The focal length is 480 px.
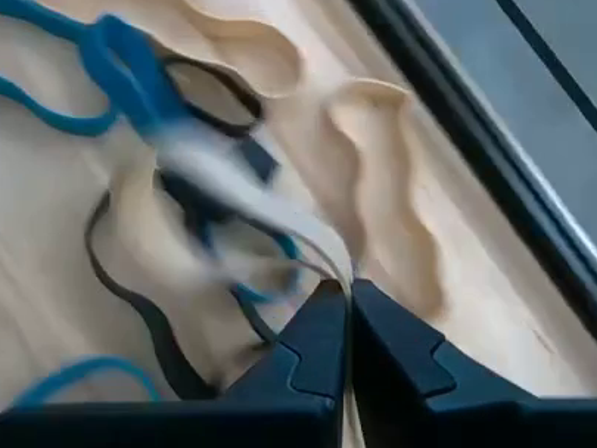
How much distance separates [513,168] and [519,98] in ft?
4.636

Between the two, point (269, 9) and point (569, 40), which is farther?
point (569, 40)

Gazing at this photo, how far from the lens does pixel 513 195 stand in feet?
0.897

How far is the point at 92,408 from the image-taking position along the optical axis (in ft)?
0.117

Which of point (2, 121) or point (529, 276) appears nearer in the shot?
point (2, 121)

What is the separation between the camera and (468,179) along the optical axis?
283 mm

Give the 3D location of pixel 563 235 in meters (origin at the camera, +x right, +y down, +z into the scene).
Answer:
(0.153, 0.006, 0.272)

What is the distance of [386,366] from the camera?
0.234 ft

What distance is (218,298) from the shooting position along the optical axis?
0.224 m

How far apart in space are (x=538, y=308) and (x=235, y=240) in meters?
0.177

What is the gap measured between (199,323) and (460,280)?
5.58 inches

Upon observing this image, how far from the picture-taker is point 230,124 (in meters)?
0.236

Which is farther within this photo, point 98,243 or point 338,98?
point 338,98

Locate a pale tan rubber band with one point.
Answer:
(291,223)

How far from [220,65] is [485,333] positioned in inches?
7.80

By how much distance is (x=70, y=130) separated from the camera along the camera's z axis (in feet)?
0.737

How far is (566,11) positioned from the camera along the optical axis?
5.594ft

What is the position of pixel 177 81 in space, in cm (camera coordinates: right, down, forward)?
(-5.9, -6.9, 23.3)
